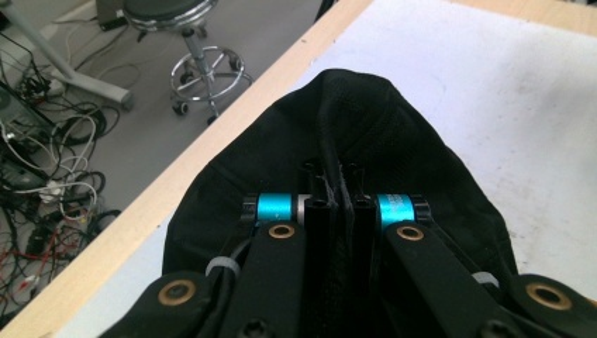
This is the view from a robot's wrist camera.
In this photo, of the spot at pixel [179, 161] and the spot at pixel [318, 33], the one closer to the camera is the spot at pixel [179, 161].
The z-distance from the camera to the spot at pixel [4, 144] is 1071 millimeters.
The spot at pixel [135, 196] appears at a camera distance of 1116 millimeters.
